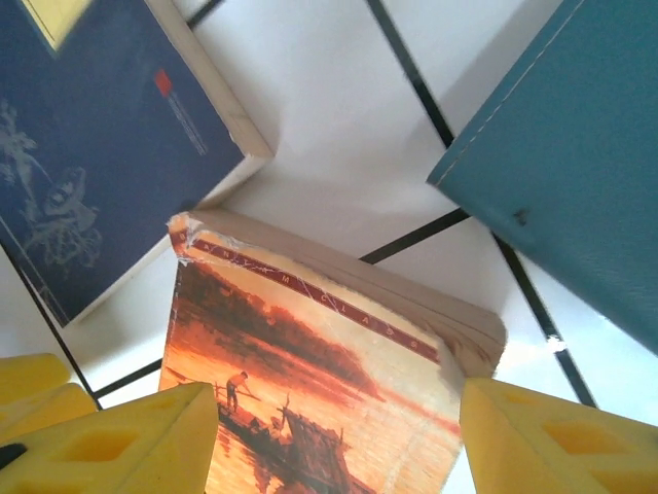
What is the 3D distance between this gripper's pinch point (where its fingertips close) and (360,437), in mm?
39

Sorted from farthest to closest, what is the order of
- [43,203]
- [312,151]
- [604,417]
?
[43,203]
[312,151]
[604,417]

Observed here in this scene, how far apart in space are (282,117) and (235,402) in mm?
98

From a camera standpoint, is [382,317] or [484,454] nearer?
[484,454]

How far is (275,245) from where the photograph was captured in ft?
0.418

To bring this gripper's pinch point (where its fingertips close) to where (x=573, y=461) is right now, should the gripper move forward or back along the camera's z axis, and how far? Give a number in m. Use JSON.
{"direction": "back", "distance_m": 0.035}

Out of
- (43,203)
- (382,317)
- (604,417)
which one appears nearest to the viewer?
(604,417)

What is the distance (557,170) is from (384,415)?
8.2cm

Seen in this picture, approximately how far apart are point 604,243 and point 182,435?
10.7 cm

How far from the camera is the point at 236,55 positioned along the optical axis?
134 millimetres

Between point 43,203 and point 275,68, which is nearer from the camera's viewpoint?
point 275,68

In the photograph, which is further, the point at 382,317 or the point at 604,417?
the point at 382,317

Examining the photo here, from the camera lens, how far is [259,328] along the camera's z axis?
0.130m

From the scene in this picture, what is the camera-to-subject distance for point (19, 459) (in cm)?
6.1

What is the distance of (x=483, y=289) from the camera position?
0.411 ft

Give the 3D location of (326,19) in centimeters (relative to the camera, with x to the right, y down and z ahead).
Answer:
(-0.1, -7.1, 12.3)

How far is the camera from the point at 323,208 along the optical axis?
0.137m

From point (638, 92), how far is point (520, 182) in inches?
1.25

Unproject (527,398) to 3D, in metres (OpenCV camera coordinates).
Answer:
(0.038, 0.028, 0.078)

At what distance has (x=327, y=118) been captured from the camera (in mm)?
129

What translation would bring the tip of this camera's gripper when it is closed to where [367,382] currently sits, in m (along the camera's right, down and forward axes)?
(0.009, 0.004, 0.026)

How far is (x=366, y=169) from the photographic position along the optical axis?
12.9 centimetres

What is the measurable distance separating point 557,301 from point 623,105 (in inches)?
2.15

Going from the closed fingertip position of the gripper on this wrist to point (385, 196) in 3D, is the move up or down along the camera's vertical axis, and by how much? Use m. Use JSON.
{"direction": "up", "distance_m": 0.052}

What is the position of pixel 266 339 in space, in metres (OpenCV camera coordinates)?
(-0.020, 0.028, 0.129)

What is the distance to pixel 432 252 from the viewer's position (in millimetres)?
128

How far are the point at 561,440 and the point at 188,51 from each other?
0.470 ft
